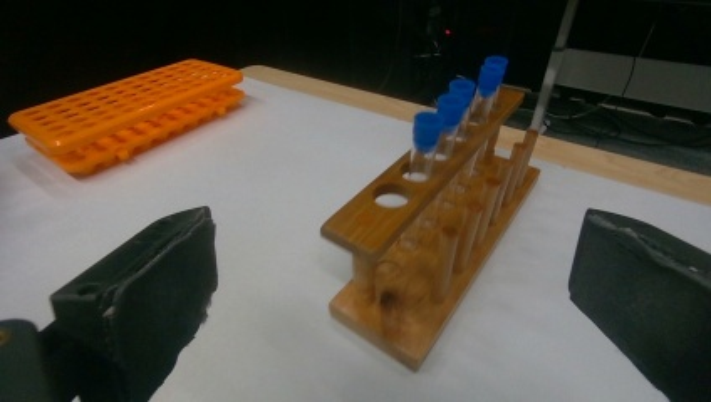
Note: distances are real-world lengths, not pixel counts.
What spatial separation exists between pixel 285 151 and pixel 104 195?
18.9cm

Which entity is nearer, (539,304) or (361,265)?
(361,265)

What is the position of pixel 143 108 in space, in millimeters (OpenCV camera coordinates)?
(-240, -105, 412)

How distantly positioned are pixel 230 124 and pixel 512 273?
38.4 cm

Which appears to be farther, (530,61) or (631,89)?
(530,61)

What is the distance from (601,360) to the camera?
21.6 cm

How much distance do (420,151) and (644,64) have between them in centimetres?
156.8

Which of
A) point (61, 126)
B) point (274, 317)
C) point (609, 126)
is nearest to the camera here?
point (274, 317)

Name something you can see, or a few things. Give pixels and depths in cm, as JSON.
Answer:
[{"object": "tubes", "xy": [460, 104], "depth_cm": 22.1}]

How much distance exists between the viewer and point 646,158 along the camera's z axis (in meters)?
1.503

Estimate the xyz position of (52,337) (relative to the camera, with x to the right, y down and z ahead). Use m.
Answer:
(-0.047, 0.022, 0.057)

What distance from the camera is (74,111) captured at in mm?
414

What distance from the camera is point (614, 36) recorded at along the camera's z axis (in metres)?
1.470

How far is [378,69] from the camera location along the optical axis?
1.598 meters

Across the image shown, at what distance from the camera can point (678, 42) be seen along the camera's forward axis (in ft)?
4.619

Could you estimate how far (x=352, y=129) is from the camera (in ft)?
1.508

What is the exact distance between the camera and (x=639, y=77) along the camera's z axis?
134.8 cm

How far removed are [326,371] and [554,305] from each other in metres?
0.158
